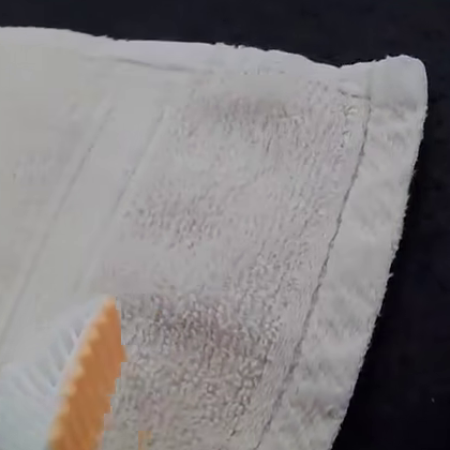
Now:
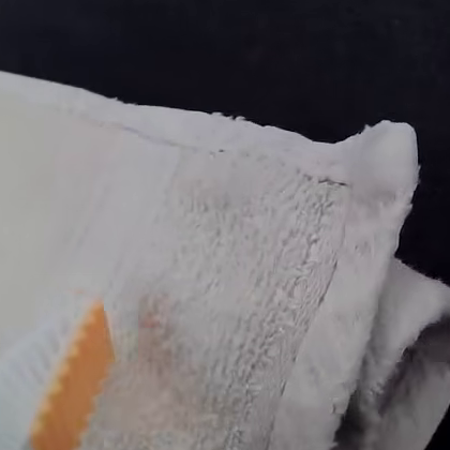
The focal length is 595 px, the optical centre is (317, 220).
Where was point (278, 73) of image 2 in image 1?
out of view
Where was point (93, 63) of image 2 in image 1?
out of view
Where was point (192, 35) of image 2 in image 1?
out of view
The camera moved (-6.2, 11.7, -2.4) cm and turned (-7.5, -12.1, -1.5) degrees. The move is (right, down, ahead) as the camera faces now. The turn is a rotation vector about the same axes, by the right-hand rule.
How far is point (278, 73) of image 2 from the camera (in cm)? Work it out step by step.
In image 1: out of view, so can't triangulate
Depth ≈ 16.8 cm
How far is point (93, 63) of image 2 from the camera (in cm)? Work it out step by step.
In image 1: out of view, so can't triangulate
Depth ≈ 20.1 cm
